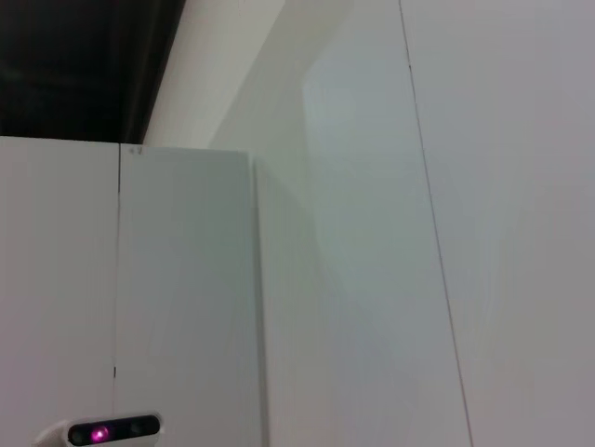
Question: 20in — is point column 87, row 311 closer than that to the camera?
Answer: No

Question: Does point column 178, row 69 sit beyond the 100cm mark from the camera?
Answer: Yes

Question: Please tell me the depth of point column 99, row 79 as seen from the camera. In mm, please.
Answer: 3270mm from the camera.

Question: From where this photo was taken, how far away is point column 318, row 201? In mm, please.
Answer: I'd estimate 1035mm.

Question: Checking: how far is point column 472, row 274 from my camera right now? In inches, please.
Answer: 25.2in from the camera.

